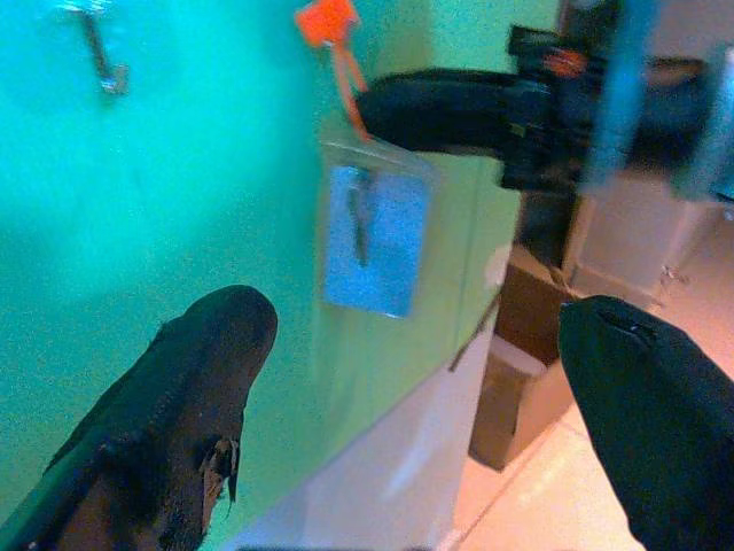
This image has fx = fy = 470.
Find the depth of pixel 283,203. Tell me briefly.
Its depth is about 8.5 in.
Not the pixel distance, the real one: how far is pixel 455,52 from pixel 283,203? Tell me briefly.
I get 5.3 in.
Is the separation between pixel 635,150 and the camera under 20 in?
yes
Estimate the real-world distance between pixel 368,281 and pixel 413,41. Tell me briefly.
About 4.8 in, straight-line.
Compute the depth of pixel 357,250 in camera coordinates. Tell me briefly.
Pixel 357,250 sits about 9.3 in away.
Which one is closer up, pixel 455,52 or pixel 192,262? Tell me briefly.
Pixel 192,262 sits closer.
